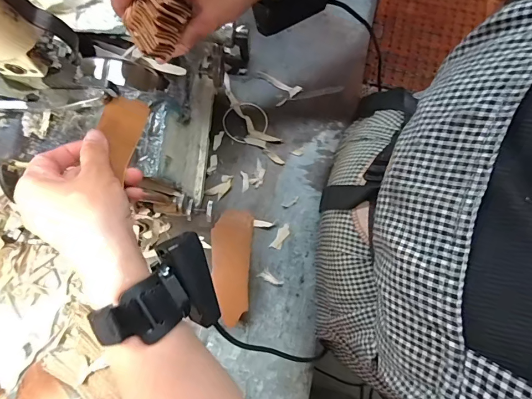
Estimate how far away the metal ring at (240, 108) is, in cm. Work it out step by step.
Edges: (222, 123), (268, 123)
True size ≈ 5.9 cm
Apparent size = 268 - 222 = 46 px
Focal length ≈ 360 px
Distance = focal length · true size / apparent size = 360 · 5.9 / 46 = 46.2 cm
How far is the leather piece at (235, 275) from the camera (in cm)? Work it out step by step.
Edges: (235, 210), (227, 326)
True size ≈ 13.4 cm
Apparent size = √((235 - 227)² + (326 - 210)²) = 116 px
Distance = focal length · true size / apparent size = 360 · 13.4 / 116 = 41.6 cm
